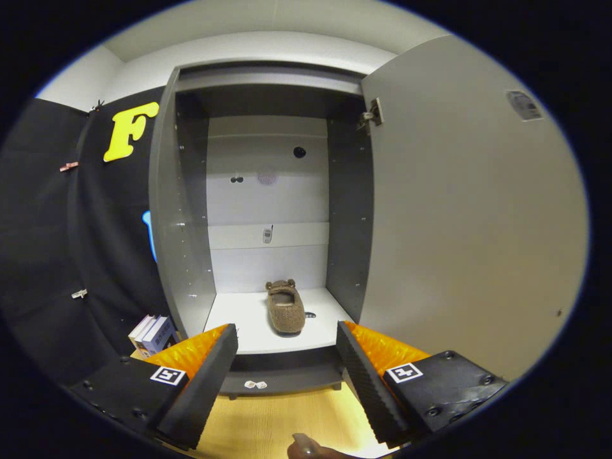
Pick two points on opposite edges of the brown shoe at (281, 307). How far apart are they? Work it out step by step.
Physical span ≈ 7.4 cm
Endpoints: (267, 310), (303, 305)
Span in the image = sqrt((303 - 267)^2 + (310 - 305)^2) = 36 px
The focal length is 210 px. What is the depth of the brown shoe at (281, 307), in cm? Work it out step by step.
Distance = focal length * physical span / span in the image = 210 * 7.4 / 36 = 43.2 cm
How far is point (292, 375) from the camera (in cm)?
43.5
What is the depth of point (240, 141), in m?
0.515
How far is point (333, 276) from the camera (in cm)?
55.3
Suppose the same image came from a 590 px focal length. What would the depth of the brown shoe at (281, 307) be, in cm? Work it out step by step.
Distance = focal length * physical span / span in the image = 590 * 7.4 / 36 = 121.3 cm
